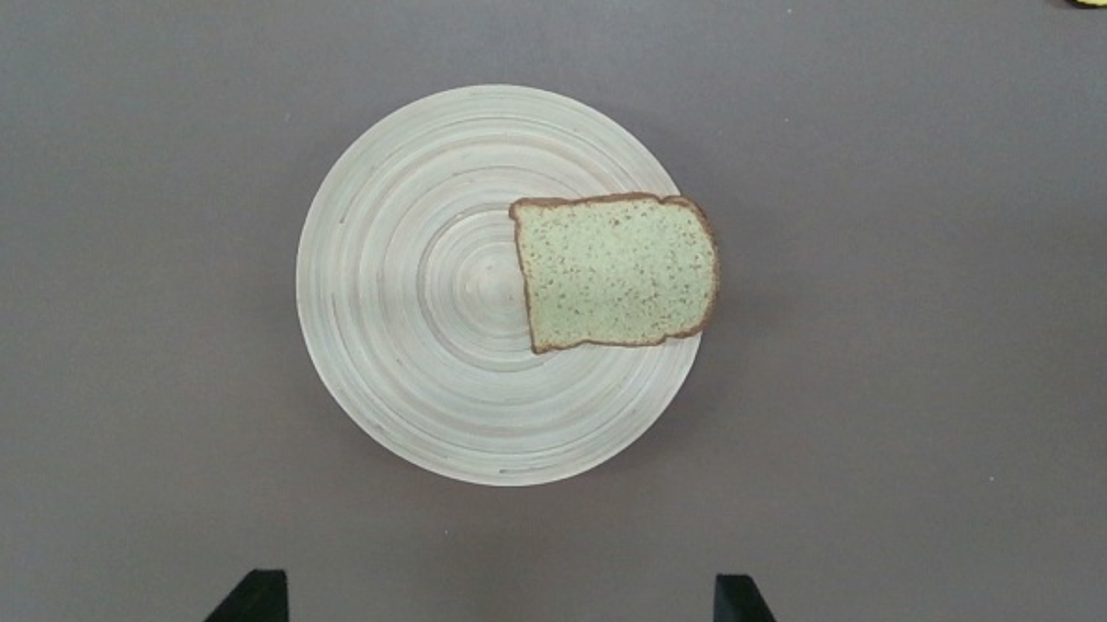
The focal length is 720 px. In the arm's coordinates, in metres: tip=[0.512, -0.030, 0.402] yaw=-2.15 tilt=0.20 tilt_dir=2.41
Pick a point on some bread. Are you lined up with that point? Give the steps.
Bread: pixel (621, 269)
Spot straight below the gripper: (549, 258)
Gap right in the image: about 0.050 m
Gap up in the image: about -0.005 m
Image right, in the arm's axes = (cos(yaw), sin(yaw)) = (cos(-2.15), sin(-2.15)) = (-0.547, -0.837)
Image up, in the arm's axes = (-sin(yaw), cos(yaw)) = (0.837, -0.547)
Move = gap right * image right + gap up * image up = 0.050 * (-0.547, -0.837) + (-0.005) * (0.837, -0.547) = (-0.032, -0.039) m
Goal = tip + move = (0.512, -0.030) + (-0.032, -0.039) = (0.480, -0.069) m
Length of the move = sqrt((-0.032)^2 + (-0.039)^2) = 0.050 m
Lined up (within 0.02 m)? 0.050 >= 0.02, so no
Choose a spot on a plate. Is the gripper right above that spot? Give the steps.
Plate: pixel (409, 280)
Spot straight below the gripper: (549, 258)
Gap right in the image: about -0.108 m
Gap up in the image: about -0.019 m
Image right, in the arm's axes = (cos(yaw), sin(yaw)) = (cos(-2.15), sin(-2.15)) = (-0.547, -0.837)
Image up, in the arm's axes = (-sin(yaw), cos(yaw)) = (0.837, -0.547)
Move = gap right * image right + gap up * image up = -0.108 * (-0.547, -0.837) + (-0.019) * (0.837, -0.547) = (0.043, 0.101) m
Goal = tip + move = (0.512, -0.030) + (0.043, 0.101) = (0.555, 0.071) m
Length of the move = sqrt(0.043^2 + 0.101^2) = 0.110 m
Lined up (within 0.02 m)? 0.110 >= 0.02, so no
